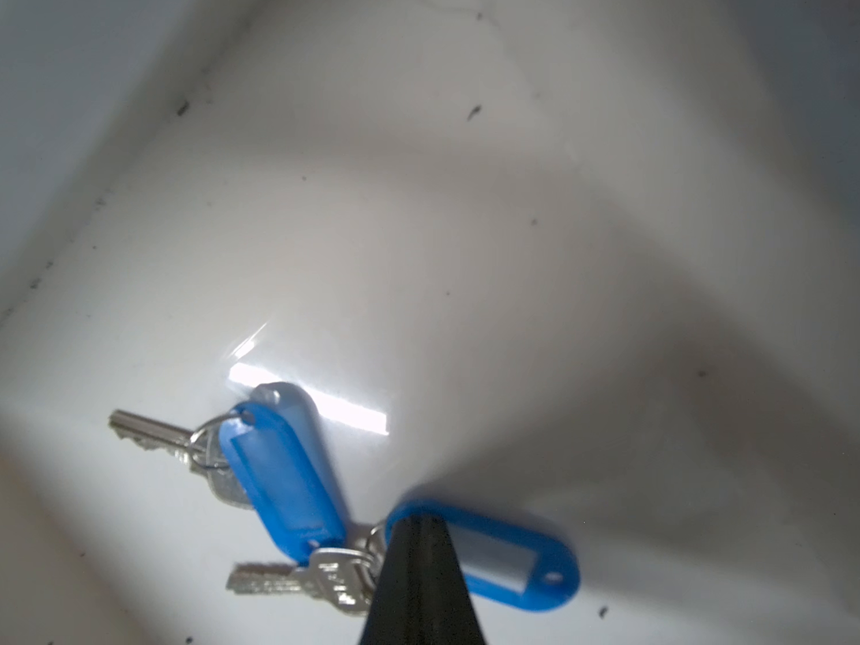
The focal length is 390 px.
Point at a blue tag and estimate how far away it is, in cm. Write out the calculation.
Position in the image: (261, 444)
Opposite edges: (238, 405), (317, 547)
Size in pixels = √((317 − 238)² + (547 − 405)²) = 162 px
Actual size ≈ 4.2 cm
Distance = focal length × actual size ÷ size in pixels = 390 × 4.2 ÷ 162 = 10.1 cm
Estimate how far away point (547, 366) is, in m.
0.086
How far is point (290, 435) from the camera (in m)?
0.097
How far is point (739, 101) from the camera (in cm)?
6.9
